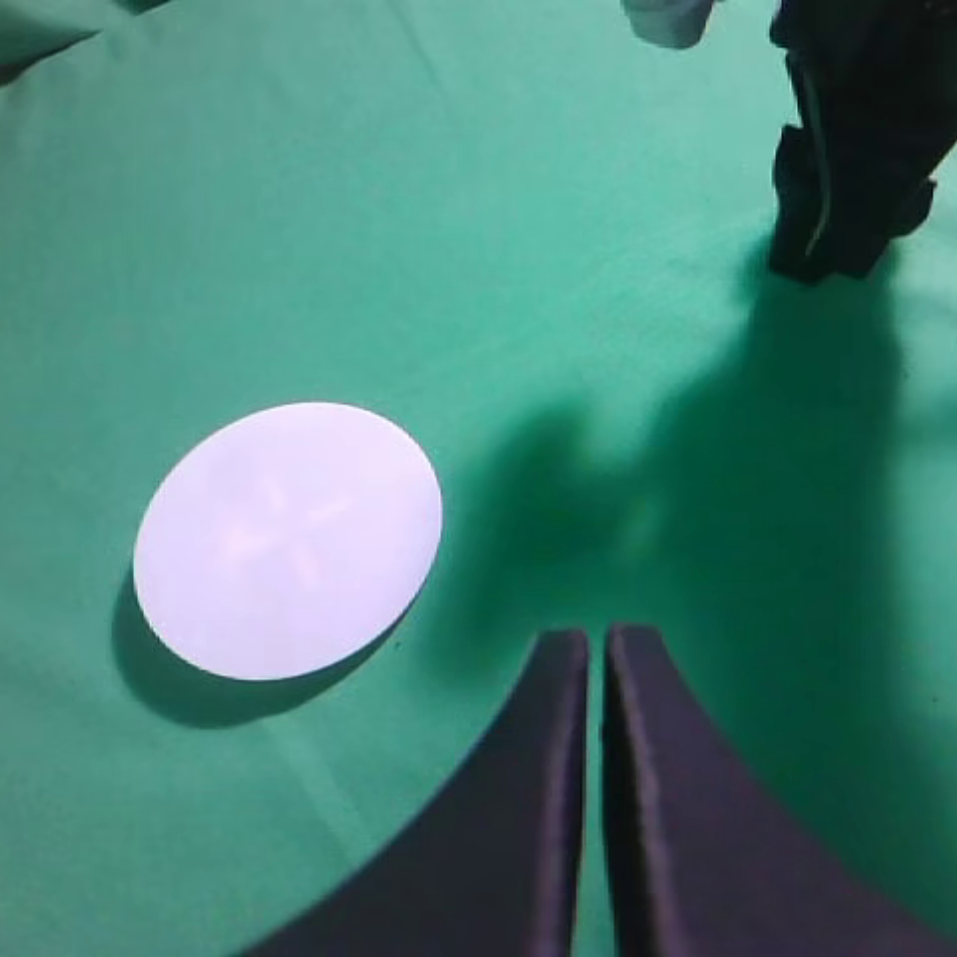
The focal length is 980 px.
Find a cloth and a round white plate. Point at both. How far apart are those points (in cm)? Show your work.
Cloth: at (477, 220), depth ≈ 45.9 cm
Round white plate: at (288, 543), depth ≈ 38.1 cm
Gap across the image ≈ 15.7 cm
Depth gap = 45.9 − 38.1 = 7.8 cm
Distance = √(gap across the image² + depth gap²) = √(15.7² + 7.8²) = 17.5 cm
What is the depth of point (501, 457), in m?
0.39
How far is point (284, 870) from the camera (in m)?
0.32
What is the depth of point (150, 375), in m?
0.45
